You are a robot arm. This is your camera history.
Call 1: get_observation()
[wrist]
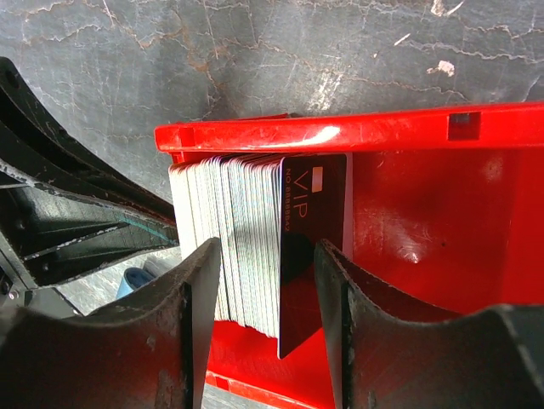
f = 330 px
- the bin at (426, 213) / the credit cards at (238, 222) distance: 9 centimeters
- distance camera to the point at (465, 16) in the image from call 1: 14 centimeters
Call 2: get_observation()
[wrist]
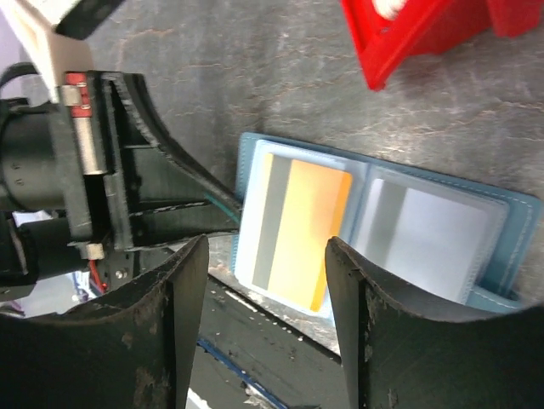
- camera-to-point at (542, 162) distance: 14 centimeters
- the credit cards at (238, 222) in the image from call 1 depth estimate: 15 centimeters
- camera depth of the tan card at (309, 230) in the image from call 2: 19 centimeters
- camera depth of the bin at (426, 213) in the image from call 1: 16 centimeters
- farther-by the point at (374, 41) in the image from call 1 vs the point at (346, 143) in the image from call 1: 6 centimeters
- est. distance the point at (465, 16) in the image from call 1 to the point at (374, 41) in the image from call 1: 4 centimeters
